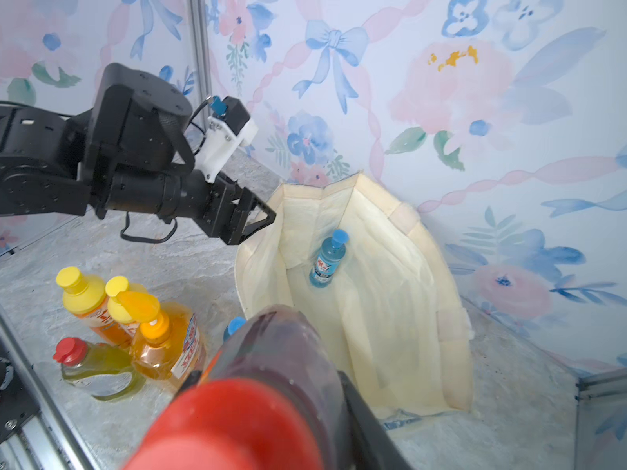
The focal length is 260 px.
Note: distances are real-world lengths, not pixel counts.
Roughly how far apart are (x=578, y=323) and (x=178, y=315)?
783mm

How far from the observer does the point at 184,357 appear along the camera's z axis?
1.114ft

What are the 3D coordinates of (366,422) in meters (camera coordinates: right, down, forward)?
(0.013, 0.046, 0.072)

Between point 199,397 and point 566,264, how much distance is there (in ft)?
2.40

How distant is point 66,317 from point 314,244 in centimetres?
52.7

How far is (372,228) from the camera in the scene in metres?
0.47

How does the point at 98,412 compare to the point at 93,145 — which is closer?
the point at 93,145

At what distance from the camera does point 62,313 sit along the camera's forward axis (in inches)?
18.33

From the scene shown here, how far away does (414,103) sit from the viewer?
0.56 meters

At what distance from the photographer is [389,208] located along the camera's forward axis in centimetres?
44.4

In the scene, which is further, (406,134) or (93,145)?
(406,134)

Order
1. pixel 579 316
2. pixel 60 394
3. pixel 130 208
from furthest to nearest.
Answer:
1. pixel 579 316
2. pixel 60 394
3. pixel 130 208

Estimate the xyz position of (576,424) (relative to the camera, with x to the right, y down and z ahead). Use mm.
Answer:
(501, 343, 597)

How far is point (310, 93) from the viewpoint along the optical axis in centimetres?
65.7

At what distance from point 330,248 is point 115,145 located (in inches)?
15.95

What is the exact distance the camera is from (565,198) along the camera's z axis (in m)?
0.53

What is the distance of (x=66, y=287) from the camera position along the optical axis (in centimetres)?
28.9
